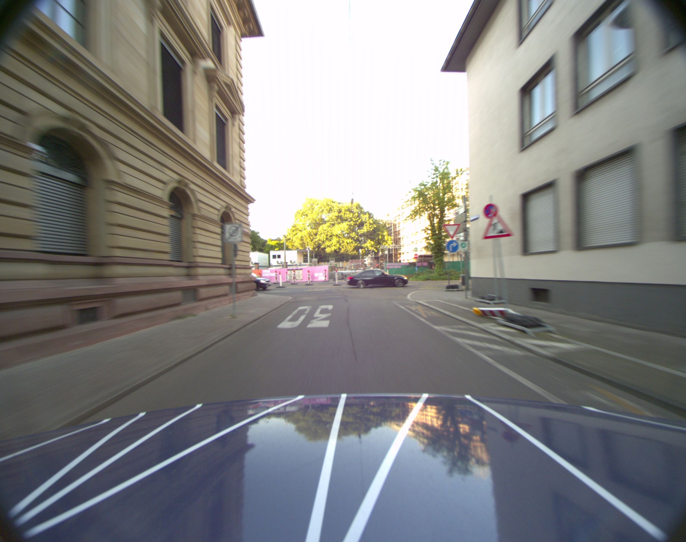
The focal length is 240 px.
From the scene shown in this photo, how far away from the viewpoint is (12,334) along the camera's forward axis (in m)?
3.81

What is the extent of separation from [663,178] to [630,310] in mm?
2576

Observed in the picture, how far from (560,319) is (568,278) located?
120cm

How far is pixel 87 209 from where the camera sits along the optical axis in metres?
5.55

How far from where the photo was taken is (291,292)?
61.1ft

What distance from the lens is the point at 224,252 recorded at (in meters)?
12.0

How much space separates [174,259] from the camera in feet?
28.1

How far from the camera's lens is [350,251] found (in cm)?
5578

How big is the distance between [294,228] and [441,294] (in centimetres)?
5540

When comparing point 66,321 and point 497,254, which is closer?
point 66,321

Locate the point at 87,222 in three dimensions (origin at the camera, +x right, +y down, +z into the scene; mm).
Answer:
(-5910, -1166, 5550)

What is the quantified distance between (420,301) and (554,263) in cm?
593

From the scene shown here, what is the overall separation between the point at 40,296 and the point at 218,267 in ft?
21.3

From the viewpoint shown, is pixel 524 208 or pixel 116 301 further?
pixel 524 208

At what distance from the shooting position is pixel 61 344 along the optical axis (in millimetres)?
4451

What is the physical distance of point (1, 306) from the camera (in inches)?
145

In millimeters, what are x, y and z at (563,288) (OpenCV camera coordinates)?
(5970, 416, 6560)

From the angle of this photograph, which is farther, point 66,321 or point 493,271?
point 493,271

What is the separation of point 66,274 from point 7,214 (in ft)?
4.87

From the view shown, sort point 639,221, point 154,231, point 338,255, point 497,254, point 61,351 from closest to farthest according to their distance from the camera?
point 61,351
point 639,221
point 154,231
point 497,254
point 338,255

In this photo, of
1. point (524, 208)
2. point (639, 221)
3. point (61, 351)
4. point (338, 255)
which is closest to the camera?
point (61, 351)

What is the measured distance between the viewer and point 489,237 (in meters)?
6.06

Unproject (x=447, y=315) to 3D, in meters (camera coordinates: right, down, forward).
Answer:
(3.55, 1.44, 8.27)
